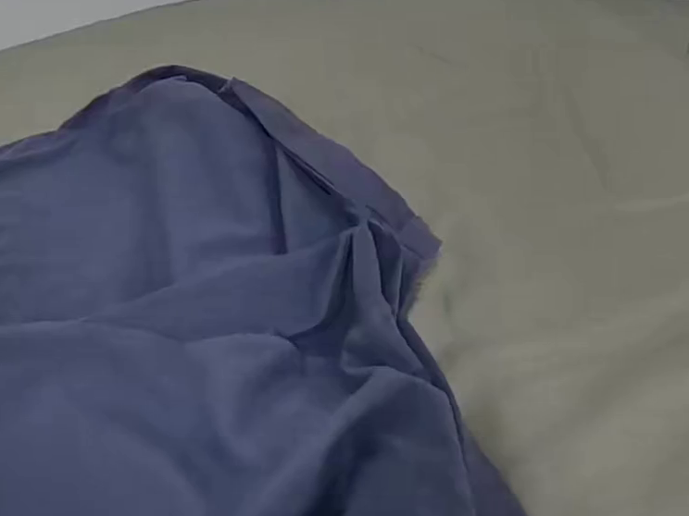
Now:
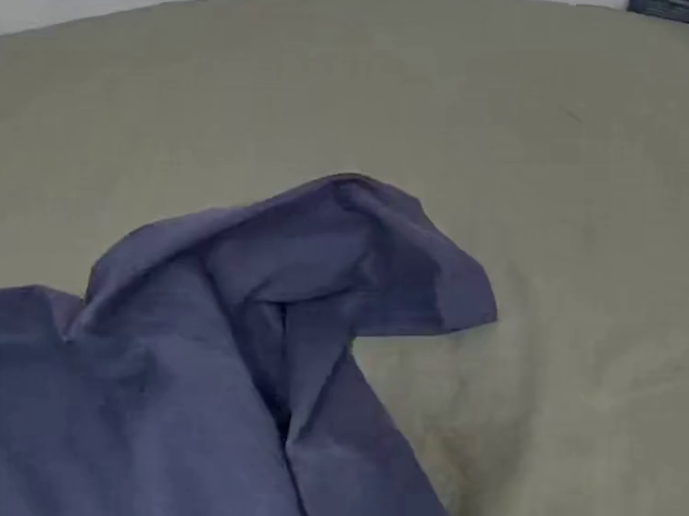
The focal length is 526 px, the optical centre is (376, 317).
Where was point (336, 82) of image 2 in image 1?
[234, 60]
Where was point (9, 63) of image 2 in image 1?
out of view
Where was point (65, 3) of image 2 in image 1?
[7, 31]
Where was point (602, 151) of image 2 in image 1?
[458, 79]
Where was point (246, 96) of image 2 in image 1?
hidden
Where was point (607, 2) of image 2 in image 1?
out of view
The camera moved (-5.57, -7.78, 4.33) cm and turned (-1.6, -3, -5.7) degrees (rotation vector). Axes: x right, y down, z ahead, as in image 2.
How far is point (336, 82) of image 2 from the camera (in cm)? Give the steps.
Match in image 1: (234, 60)
Lens distortion: too large to triangulate
Depth ≈ 43.7 cm
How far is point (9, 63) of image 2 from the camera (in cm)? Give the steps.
Match in image 1: out of view, so can't triangulate
Depth ≈ 62.1 cm
